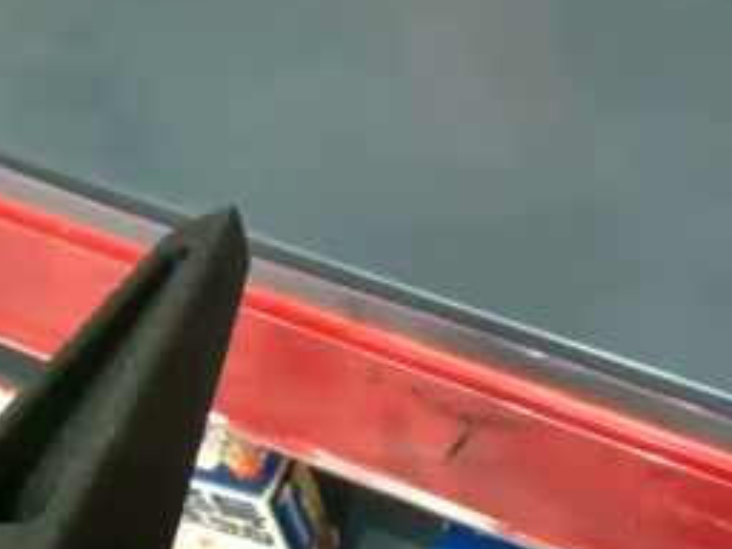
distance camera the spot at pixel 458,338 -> 18.5 cm
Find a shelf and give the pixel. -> 636,72
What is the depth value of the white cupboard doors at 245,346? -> No white cupboard doors in view
